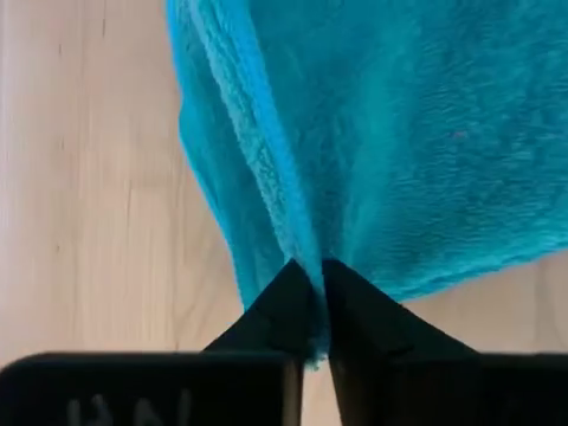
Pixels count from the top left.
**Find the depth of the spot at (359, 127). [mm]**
145 mm, roughly.

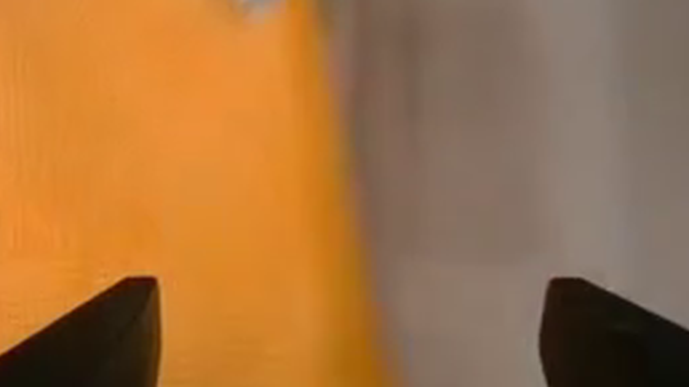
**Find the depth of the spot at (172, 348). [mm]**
143 mm, roughly.

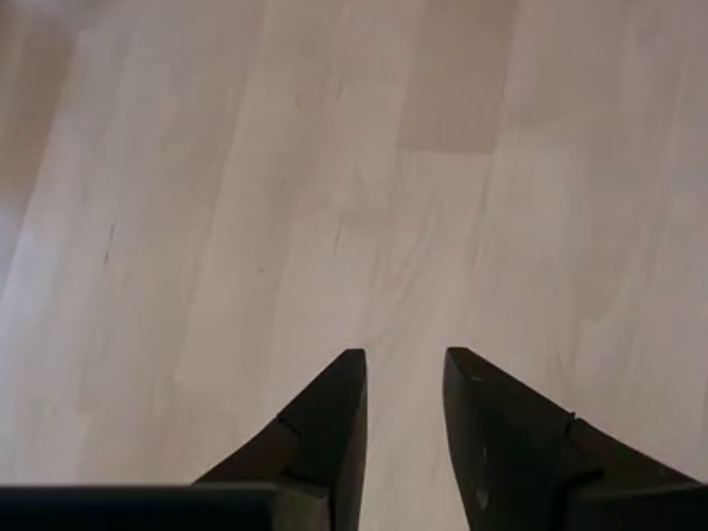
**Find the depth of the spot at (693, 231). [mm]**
219 mm, roughly.

